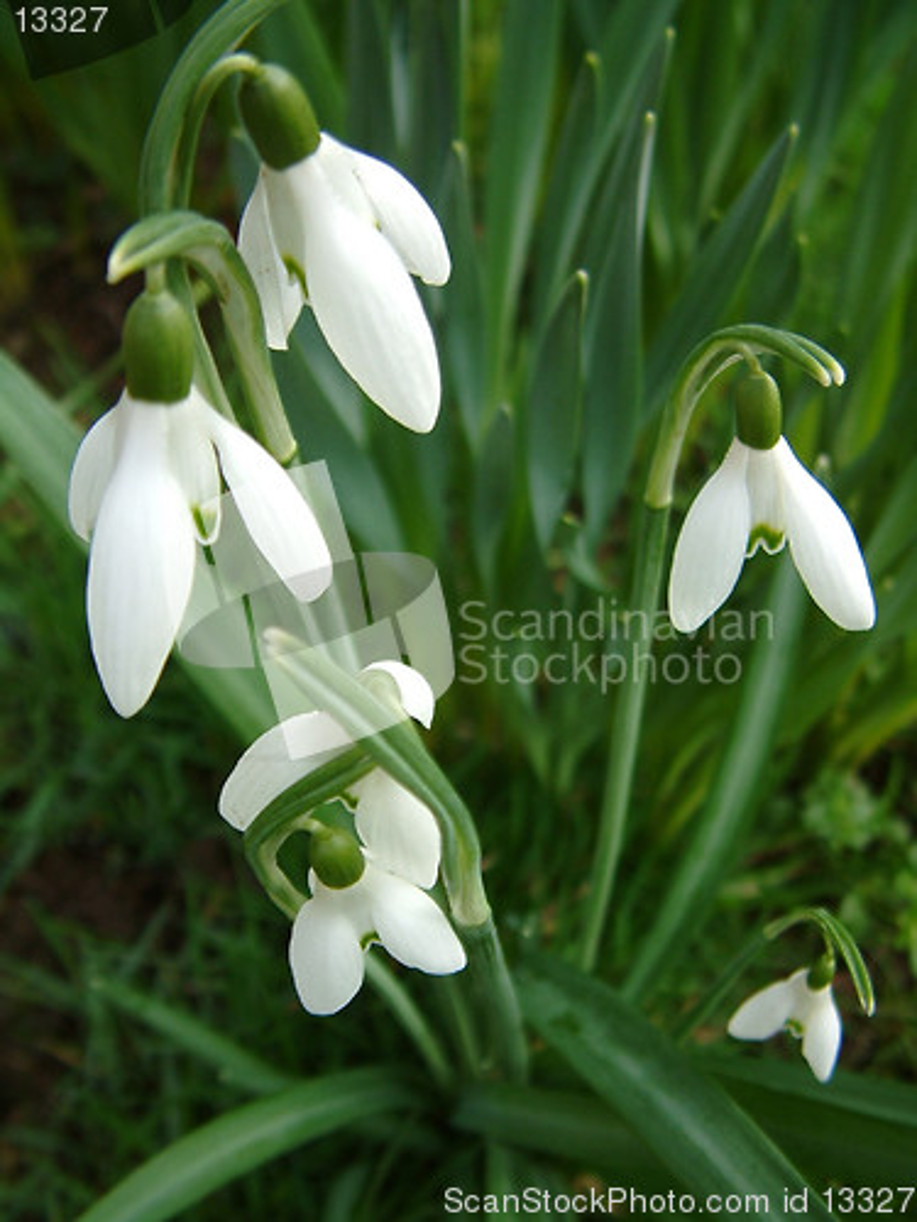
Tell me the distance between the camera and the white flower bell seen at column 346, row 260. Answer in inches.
6.1 inches.
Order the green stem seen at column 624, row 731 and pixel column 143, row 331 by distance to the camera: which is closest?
Pixel column 143, row 331.
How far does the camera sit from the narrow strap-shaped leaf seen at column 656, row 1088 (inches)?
8.2 inches.
